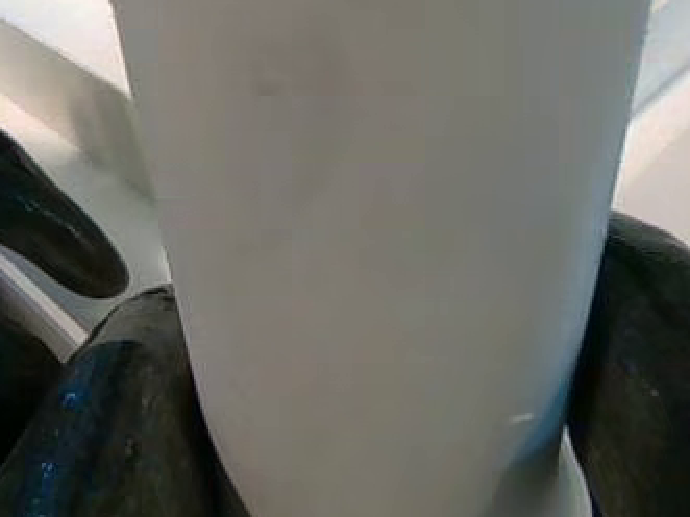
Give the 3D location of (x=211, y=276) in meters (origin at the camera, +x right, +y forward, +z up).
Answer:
(-0.010, 0.062, -0.001)

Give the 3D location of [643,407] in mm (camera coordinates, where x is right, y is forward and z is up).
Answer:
(23, 69, -12)

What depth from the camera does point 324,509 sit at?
7.2 cm

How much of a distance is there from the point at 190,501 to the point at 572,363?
0.04m

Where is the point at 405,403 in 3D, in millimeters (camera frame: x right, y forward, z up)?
(5, 66, -11)

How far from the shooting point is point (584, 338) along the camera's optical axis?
3.05 inches

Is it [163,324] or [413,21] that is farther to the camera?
[163,324]

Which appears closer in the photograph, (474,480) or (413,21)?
(413,21)

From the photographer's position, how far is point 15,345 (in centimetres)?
16.6

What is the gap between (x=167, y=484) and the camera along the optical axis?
6.8 centimetres

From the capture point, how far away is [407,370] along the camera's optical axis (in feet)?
0.21

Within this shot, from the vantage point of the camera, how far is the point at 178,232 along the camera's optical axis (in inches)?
2.47

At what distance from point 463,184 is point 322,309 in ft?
0.04

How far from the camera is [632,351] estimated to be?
71mm

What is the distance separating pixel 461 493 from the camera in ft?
0.24

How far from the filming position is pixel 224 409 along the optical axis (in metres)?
0.07

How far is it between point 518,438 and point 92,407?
35mm

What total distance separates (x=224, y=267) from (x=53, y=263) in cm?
13.2
